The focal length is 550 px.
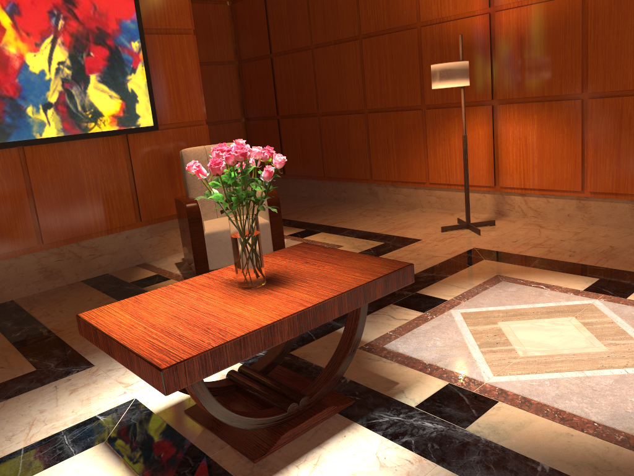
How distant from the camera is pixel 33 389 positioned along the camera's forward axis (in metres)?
2.70

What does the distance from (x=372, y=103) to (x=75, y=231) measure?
132 inches

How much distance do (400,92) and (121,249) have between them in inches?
125

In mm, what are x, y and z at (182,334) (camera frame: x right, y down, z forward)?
(-448, 393, 1824)

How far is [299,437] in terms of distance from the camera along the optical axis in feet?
6.88

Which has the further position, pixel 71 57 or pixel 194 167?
pixel 71 57

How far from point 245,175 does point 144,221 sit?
300 cm

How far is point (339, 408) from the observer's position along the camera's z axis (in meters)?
2.24

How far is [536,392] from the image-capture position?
7.36 feet

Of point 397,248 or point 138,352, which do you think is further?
point 397,248

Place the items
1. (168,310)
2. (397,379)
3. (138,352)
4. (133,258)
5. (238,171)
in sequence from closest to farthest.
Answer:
1. (138,352)
2. (168,310)
3. (238,171)
4. (397,379)
5. (133,258)

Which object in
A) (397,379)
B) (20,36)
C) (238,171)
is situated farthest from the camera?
(20,36)

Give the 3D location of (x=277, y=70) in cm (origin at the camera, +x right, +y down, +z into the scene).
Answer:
(-52, -190, 718)

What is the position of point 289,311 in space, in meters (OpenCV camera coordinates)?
(-0.10, 0.34, 1.93)

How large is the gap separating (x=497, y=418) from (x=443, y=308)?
112cm

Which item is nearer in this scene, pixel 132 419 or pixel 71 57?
pixel 132 419

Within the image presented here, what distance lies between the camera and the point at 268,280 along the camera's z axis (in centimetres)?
229

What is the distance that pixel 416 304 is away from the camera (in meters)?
3.28

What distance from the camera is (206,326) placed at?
1.87m

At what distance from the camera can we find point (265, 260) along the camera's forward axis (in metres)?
2.59

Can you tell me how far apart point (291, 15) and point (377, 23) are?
142 centimetres

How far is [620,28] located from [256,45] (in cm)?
460

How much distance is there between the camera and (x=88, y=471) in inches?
79.4
